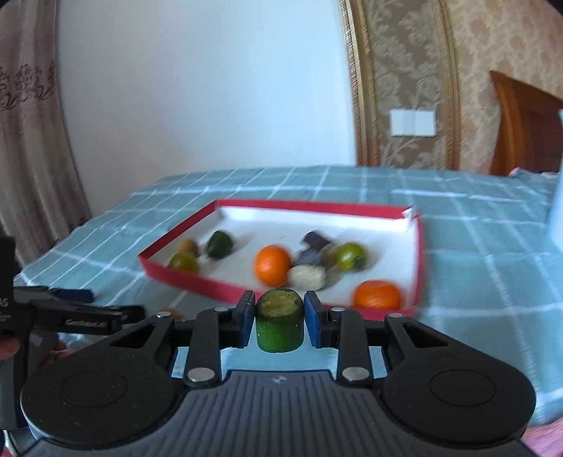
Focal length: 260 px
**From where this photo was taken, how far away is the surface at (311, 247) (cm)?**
It's about 27.7 cm away.

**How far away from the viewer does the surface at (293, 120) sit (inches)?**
It's about 34.1 in away.

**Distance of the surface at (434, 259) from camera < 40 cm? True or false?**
True

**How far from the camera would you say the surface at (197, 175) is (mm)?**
Depth: 768 mm.

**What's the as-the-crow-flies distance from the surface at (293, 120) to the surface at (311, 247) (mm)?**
Estimated: 722 mm.

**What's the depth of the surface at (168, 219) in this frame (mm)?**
Roughly 482 mm from the viewpoint.

